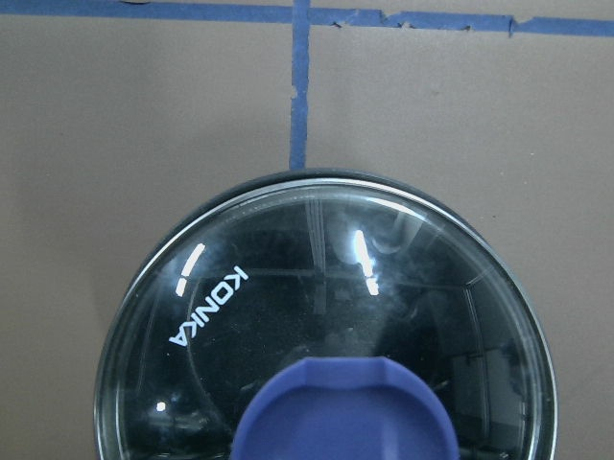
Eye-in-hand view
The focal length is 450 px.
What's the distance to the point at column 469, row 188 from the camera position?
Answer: ~26.7 cm
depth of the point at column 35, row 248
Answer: ~25.9 cm
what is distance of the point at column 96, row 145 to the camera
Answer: ~25.8 cm
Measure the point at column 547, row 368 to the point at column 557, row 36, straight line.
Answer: ~19.7 cm
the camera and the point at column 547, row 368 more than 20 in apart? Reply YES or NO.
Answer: NO
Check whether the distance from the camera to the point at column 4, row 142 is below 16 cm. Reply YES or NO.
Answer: NO
